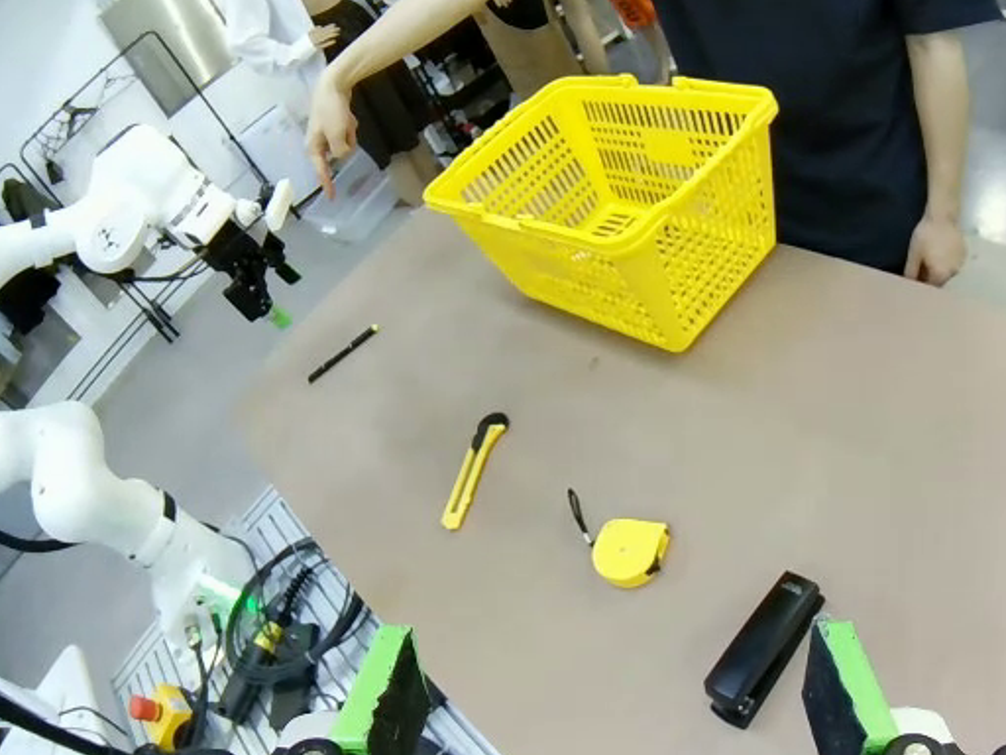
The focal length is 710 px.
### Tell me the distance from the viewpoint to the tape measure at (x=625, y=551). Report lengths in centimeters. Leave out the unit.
59.5

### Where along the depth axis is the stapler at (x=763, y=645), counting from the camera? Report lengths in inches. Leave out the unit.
18.8

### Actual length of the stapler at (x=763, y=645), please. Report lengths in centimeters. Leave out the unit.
12.1

